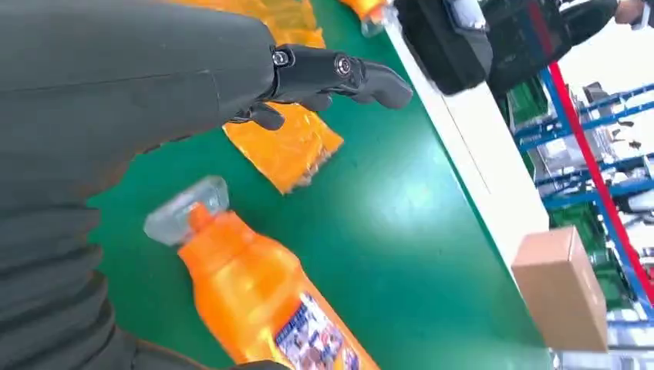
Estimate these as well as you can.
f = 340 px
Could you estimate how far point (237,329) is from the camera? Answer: 0.225 m
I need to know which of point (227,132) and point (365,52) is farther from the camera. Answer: Point (365,52)
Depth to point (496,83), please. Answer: 1.853 m
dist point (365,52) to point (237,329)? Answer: 0.509 m
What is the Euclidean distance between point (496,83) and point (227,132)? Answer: 1.937 m
